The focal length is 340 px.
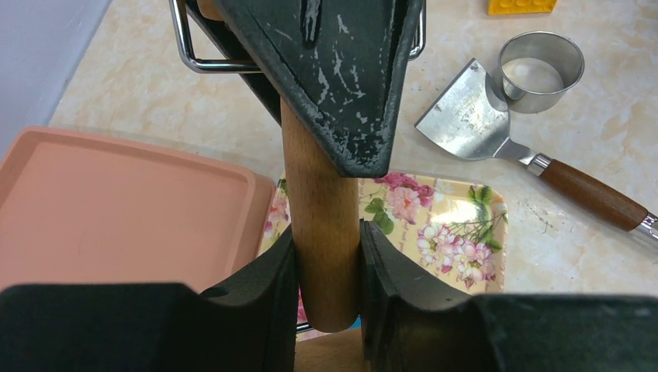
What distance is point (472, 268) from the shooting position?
29.1 centimetres

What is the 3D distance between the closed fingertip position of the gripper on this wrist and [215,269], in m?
0.224

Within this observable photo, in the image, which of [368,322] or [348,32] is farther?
[368,322]

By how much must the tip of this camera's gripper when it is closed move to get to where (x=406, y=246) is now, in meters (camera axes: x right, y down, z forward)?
(0.065, 0.036, 0.156)

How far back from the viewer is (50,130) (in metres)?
0.401

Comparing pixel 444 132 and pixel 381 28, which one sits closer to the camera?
pixel 381 28

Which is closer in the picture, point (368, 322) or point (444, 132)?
point (368, 322)

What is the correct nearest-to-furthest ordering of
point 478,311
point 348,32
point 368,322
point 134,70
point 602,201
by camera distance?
1. point 478,311
2. point 348,32
3. point 368,322
4. point 602,201
5. point 134,70

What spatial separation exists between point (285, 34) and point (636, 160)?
35.5 cm

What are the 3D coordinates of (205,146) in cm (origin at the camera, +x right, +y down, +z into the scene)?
(-15.1, -4.7, 39.0)

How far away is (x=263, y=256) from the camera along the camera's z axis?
0.103 metres

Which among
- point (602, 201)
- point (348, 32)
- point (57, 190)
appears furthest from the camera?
point (57, 190)

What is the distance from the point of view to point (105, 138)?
0.380 metres

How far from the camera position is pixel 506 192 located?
30.7cm

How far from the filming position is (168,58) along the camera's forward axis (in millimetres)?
446

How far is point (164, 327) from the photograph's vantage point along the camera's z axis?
0.032 m

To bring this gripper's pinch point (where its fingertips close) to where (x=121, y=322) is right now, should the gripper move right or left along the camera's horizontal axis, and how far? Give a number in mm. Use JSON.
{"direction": "left", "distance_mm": 20}

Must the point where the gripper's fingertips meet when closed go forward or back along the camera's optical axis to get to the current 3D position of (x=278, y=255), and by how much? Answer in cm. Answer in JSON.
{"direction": "back", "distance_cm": 4.6}

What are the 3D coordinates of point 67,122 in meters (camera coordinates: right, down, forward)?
(-0.359, -0.086, 0.446)

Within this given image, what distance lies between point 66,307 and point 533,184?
0.343 m

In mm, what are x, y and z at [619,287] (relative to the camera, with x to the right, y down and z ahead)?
(229, 82, 266)

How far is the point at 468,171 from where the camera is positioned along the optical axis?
0.320 meters

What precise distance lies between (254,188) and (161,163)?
13.4 centimetres

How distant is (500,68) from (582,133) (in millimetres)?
98

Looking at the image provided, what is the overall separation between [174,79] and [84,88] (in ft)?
0.465

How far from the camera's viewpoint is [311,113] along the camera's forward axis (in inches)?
3.11

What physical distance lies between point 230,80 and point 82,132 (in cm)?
18.5
